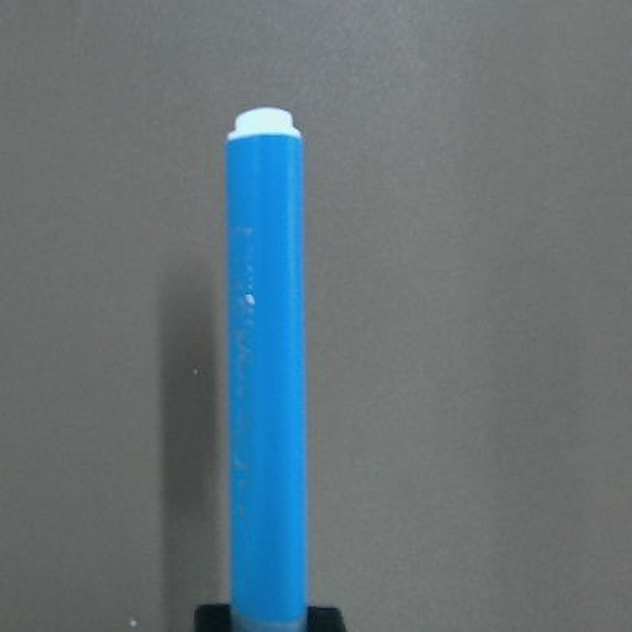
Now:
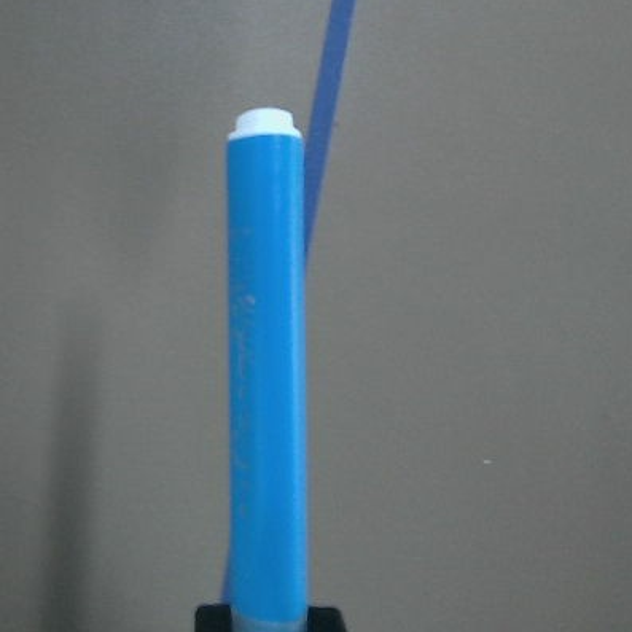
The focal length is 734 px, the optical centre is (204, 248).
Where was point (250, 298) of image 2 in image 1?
moved
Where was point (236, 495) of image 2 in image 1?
moved
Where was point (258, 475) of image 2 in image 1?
moved
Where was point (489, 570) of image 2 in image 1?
out of view
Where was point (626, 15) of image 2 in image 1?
out of view
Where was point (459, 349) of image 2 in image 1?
out of view
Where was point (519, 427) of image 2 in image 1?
out of view
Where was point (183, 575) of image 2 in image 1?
out of view
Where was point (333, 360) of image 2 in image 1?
out of view
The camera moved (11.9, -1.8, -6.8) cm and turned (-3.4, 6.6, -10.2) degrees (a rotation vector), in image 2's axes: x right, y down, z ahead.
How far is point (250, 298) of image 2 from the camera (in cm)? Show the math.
Match in image 1: it moved, so can't triangulate
Depth by eye ≈ 13.4 cm
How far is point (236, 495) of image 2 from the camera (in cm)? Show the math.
Match in image 1: it moved, so can't triangulate
Depth by eye ≈ 13.7 cm
